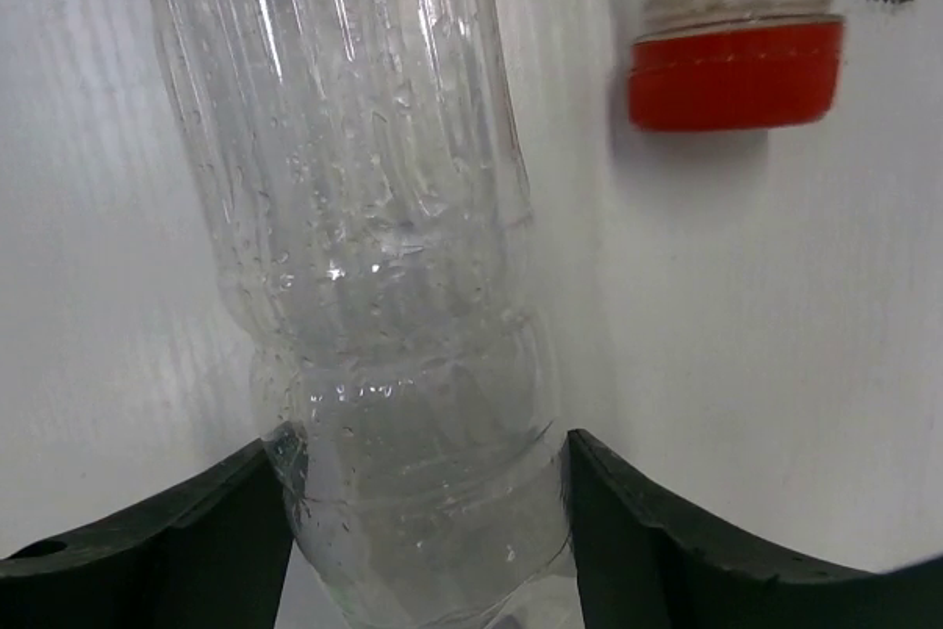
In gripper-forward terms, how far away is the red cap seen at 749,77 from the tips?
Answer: 3.8 cm.
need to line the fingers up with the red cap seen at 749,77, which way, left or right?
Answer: Right.
